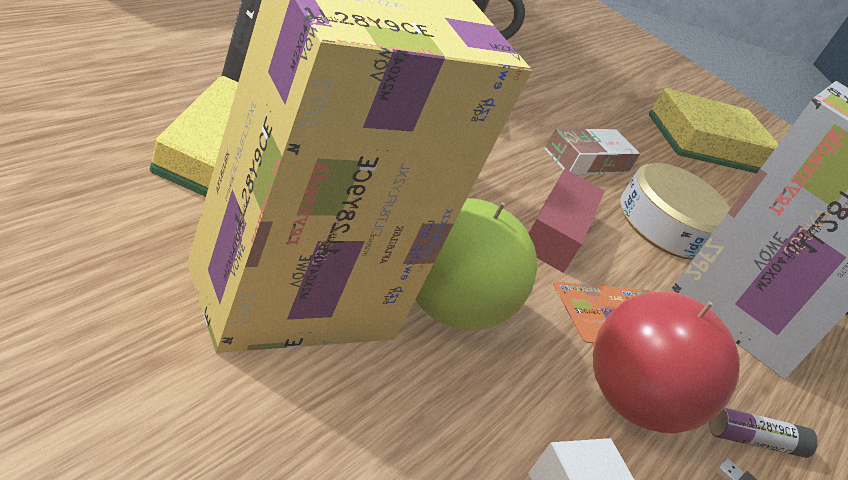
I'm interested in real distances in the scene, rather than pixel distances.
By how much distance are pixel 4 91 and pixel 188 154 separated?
0.123 m

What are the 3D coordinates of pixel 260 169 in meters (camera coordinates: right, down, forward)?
(-0.070, -0.030, 0.369)

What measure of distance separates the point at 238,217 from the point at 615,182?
41.1 cm

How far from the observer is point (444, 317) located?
473 mm

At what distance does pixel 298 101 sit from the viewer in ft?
1.102

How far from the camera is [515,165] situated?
67.7 centimetres

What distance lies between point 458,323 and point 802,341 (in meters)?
0.254

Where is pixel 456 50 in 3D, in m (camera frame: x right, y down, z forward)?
(0.014, -0.079, 0.358)

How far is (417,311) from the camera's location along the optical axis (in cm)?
49.9

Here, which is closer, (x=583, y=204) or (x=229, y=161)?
(x=229, y=161)

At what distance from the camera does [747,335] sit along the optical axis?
593 mm

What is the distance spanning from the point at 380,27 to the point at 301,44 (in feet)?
0.112

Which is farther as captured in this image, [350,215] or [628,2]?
[628,2]

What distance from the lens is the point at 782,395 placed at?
0.573 meters

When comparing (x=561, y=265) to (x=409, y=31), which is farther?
(x=561, y=265)

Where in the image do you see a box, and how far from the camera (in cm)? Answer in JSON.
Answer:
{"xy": [591, 151], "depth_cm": 69.4}

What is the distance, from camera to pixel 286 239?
0.384 meters

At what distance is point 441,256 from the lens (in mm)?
459
